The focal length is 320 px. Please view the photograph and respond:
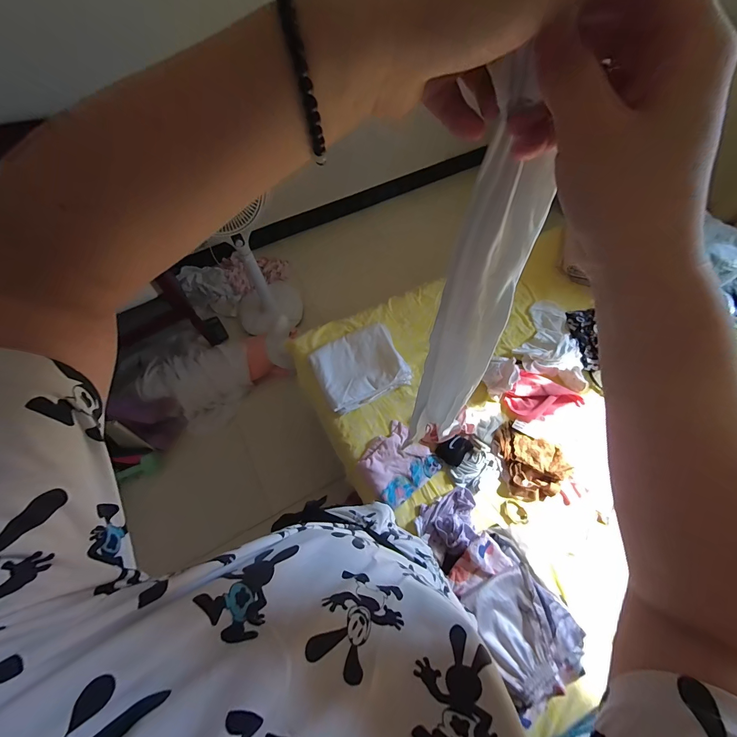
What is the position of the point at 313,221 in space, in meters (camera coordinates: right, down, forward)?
(-0.339, -0.902, 1.955)

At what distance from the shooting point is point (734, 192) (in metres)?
1.459

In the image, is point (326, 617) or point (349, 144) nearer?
point (326, 617)

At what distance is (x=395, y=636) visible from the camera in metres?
0.223

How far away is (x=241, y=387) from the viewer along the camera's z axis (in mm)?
1498

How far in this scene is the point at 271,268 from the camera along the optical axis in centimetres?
186.1

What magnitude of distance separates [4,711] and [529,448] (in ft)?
3.304

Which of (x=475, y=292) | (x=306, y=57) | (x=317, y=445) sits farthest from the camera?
(x=317, y=445)

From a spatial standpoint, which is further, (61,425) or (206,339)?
(206,339)

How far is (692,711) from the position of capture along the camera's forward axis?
15.2cm

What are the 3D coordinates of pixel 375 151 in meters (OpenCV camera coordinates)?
(0.040, -1.224, 1.800)

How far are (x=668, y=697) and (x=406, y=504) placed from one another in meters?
0.739

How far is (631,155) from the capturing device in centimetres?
13.5

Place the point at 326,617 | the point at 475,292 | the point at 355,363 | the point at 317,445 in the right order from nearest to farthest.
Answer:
1. the point at 326,617
2. the point at 475,292
3. the point at 355,363
4. the point at 317,445

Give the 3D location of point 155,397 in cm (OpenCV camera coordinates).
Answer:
(-92.7, 12.7, 138.6)

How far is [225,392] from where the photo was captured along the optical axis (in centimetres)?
148.6

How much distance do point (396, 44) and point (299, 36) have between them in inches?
1.48

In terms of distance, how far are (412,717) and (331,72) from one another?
0.333 meters

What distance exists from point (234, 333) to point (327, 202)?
98.6cm

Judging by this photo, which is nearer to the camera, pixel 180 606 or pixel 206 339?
pixel 180 606

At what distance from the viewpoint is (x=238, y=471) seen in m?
1.420

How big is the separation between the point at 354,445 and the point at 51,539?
0.799 metres

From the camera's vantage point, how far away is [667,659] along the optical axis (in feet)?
0.590
